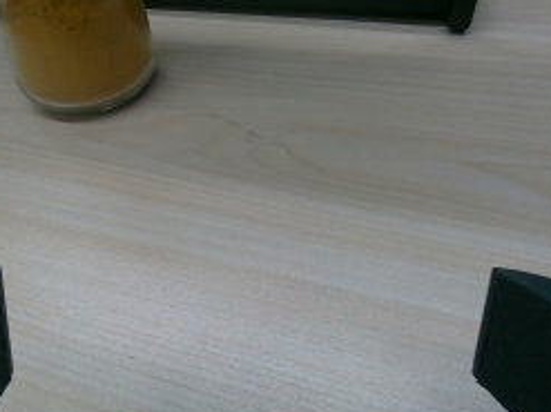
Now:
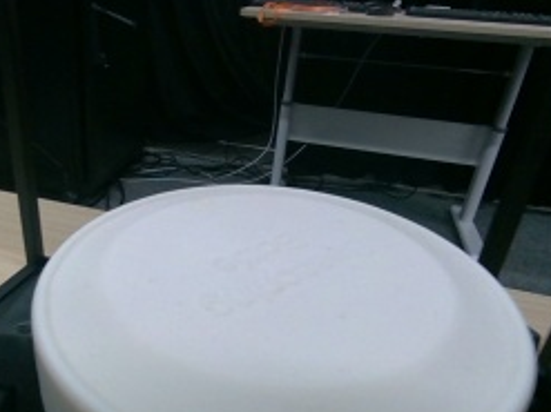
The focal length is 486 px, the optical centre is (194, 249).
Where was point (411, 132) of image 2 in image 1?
out of view
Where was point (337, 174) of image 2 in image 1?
out of view
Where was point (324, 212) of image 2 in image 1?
out of view
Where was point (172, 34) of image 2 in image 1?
out of view
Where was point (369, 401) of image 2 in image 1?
out of view
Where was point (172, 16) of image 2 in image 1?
out of view
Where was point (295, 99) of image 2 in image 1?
out of view
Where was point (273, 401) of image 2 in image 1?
out of view
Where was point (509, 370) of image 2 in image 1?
out of view
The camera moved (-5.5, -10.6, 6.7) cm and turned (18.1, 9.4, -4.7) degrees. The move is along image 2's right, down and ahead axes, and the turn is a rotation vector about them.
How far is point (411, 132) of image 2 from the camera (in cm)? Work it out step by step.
Same point in image 1: out of view, so can't triangulate
Estimated depth ≈ 187.5 cm
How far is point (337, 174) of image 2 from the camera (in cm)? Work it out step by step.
Same point in image 1: out of view, so can't triangulate
Estimated depth ≈ 225.8 cm
